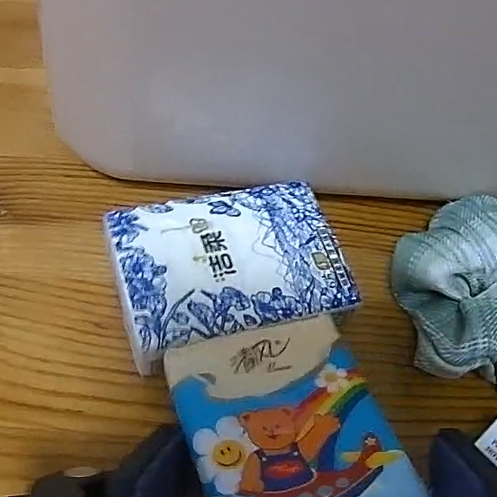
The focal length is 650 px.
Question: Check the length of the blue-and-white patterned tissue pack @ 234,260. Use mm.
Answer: 63 millimetres

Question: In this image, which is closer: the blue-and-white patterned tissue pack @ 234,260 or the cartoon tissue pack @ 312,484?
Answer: The cartoon tissue pack

